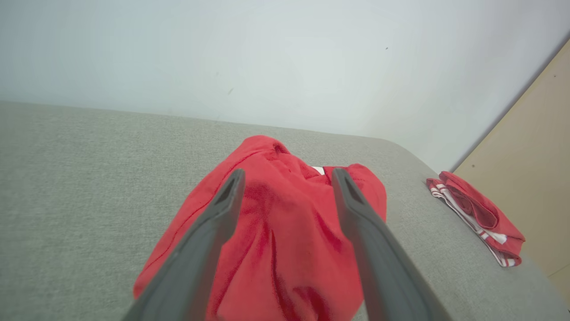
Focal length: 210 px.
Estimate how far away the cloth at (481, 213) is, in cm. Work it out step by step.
Actual size ≈ 5.1 cm
Opposite edges: (469, 225), (492, 203)
Size in the image = √((492 − 469)² + (225 − 203)²) = 32 px
Depth = focal length × actual size ÷ size in the image = 210 × 5.1 ÷ 32 = 33.5 cm
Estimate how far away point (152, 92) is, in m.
0.433
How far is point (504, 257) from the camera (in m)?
0.313
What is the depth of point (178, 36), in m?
0.394
